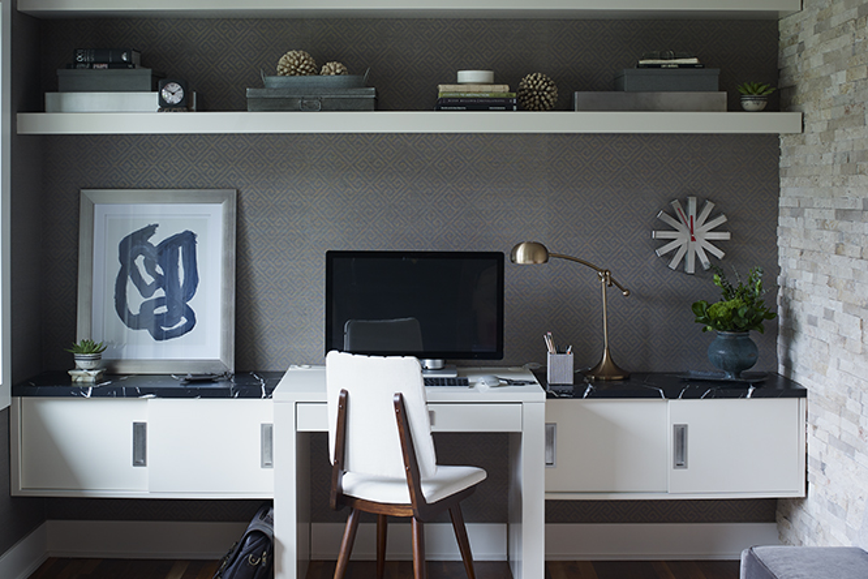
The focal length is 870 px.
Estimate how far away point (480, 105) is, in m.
3.436
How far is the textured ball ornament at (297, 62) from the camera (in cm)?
348.6
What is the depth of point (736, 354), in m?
3.453
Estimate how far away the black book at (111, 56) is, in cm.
351.8
